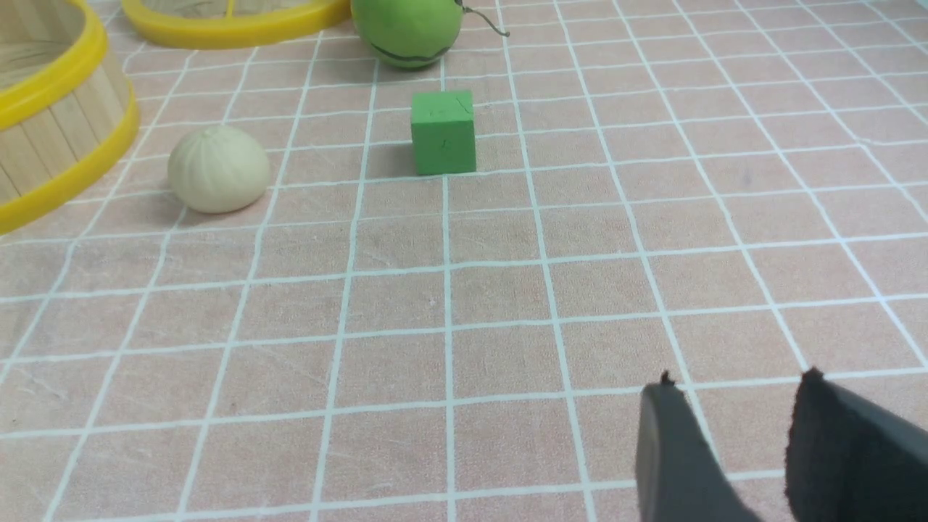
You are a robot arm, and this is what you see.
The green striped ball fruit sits 44.0 centimeters from the camera.
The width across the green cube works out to 3.5 centimeters.
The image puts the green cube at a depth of 36.6 centimeters.
